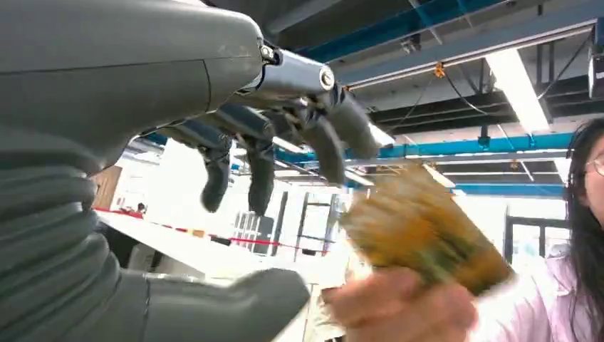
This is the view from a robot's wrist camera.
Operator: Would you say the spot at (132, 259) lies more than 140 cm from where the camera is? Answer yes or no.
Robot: No.
